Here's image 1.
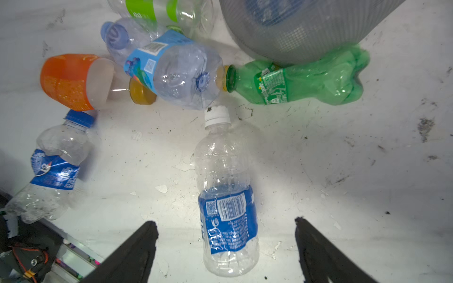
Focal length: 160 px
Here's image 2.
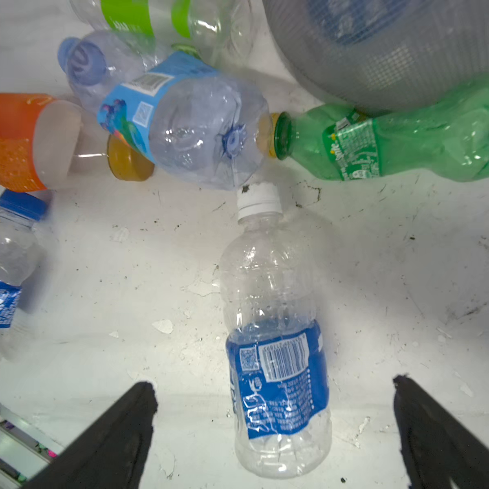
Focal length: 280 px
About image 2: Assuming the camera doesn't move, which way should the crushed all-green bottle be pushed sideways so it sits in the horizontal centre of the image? left
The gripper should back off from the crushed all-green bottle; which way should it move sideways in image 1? left
